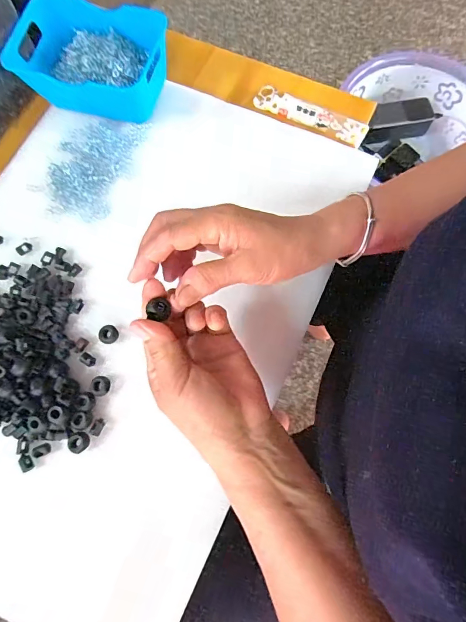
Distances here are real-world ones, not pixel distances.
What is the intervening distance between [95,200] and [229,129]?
0.170 m

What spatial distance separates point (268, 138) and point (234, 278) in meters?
0.233

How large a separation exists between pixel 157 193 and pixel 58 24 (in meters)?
0.218

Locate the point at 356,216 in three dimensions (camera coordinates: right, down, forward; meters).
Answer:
(0.098, -0.076, 0.295)

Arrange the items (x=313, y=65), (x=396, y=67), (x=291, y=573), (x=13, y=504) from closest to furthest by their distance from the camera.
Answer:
(x=291, y=573) → (x=13, y=504) → (x=396, y=67) → (x=313, y=65)

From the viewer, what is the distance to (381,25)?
102.7cm

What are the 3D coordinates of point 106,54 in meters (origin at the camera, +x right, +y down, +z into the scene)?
(-0.135, -0.276, 0.404)

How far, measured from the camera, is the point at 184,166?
424mm

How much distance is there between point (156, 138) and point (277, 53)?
33.06 inches

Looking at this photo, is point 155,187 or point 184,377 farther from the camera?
point 155,187

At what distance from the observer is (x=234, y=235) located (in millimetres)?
271

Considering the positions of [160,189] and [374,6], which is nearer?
[160,189]

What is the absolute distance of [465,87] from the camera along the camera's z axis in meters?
0.660

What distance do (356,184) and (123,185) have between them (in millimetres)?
252

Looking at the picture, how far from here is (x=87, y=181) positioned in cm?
41.5

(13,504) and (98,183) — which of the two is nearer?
(13,504)

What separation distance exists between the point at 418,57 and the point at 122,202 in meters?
0.626

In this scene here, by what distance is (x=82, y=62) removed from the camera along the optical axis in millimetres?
404

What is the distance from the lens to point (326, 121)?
16.41 inches

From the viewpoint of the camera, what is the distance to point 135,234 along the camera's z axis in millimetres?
407

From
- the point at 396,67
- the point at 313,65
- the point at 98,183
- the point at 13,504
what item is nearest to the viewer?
the point at 13,504

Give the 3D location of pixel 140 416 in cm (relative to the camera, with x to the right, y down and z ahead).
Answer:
(-8.5, 9.7, 37.4)

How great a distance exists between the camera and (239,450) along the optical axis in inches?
10.51
